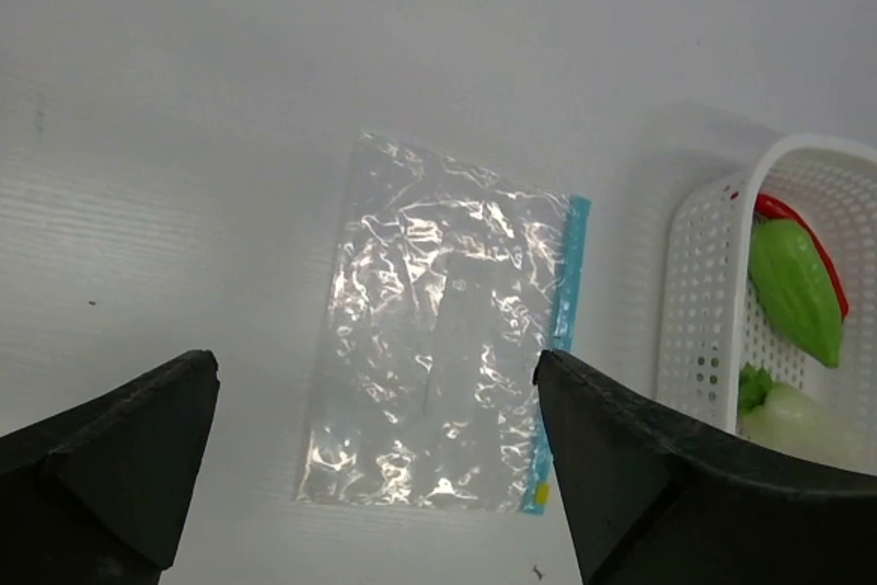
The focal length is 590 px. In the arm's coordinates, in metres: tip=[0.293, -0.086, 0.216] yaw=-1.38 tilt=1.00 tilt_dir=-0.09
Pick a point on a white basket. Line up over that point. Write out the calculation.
White basket: at (718, 330)
Going straight down, the gripper lands at: (248, 345)
Gap right in the image ≈ 0.296 m
Gap up in the image ≈ 0.004 m
Image right, in the arm's axes = (cos(yaw), sin(yaw)) = (cos(-1.38), sin(-1.38)) = (0.190, -0.982)
Image up, in the arm's axes = (-sin(yaw), cos(yaw)) = (0.982, 0.190)
Move = gap right × image right + gap up × image up = 0.296 × (0.190, -0.982) + 0.004 × (0.982, 0.190) = (0.060, -0.290) m
New position = tip + move = (0.293, -0.086) + (0.060, -0.290) = (0.353, -0.376) m
Length of the move = √(0.060² + (-0.290)²) = 0.296 m
Lined up to begin with (within 0.02 m)? 0.296 ≥ 0.02, so no
